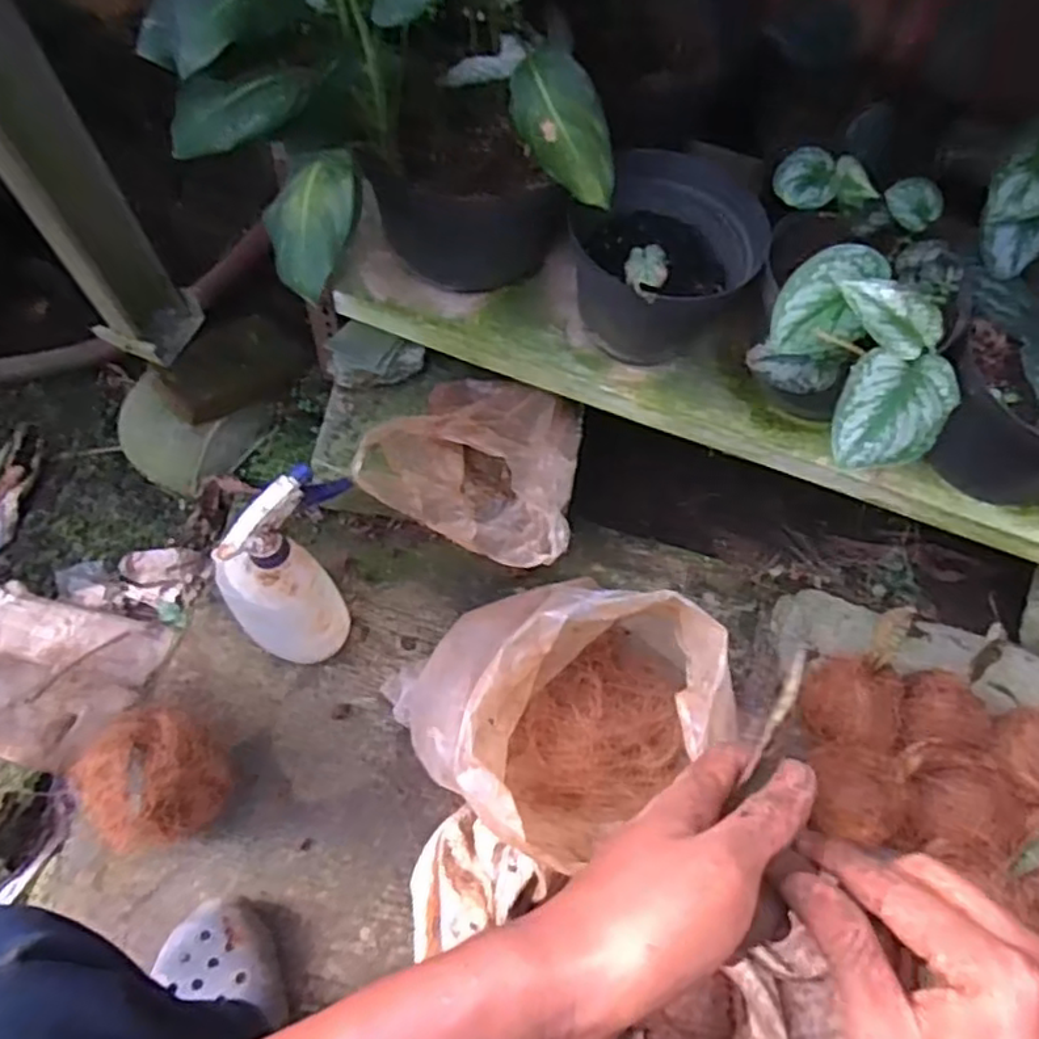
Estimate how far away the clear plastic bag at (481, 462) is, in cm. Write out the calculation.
Edges: (351, 470), (576, 470)
Physical size ≈ 21.6 cm
Size in the image = 576 − 351 = 225 px
Focal length ≈ 800 px
Distance = focal length × physical size / size in the image = 800 × 21.6 / 225 = 76.8 cm
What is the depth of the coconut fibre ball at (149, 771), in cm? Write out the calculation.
Edges: (87, 822), (214, 737)
Physical size ≈ 13.1 cm
Size in the image = √((214 − 87)² + (822 − 737)²) = 153 px
Distance = focal length × physical size / size in the image = 800 × 13.1 / 153 = 68.5 cm
